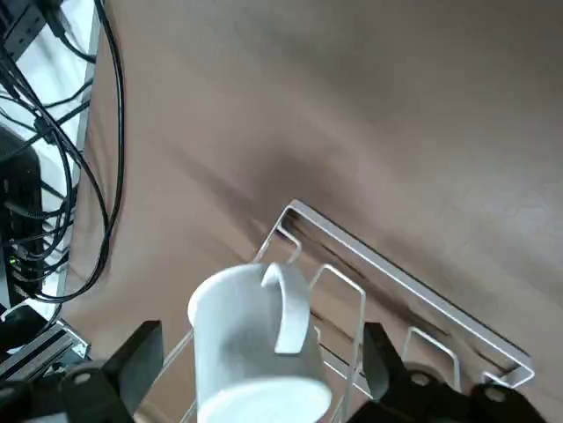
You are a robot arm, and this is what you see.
Prompt: With 200 mm more along my pointing direction, would I still be short of the cup rack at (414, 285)? Yes or no?
Response: no

Prompt: Guess how far the white mug is from the lens. In mm, please. No need to be exact.
Response: 149

Prompt: Before grasping the white mug, what lateral and vertical alignment move is needed in mm? No need to be exact. Use signs: + is right and up.
Response: -2, -7

Prompt: Is the cup rack to the gripper's left or to its right?
Response: right

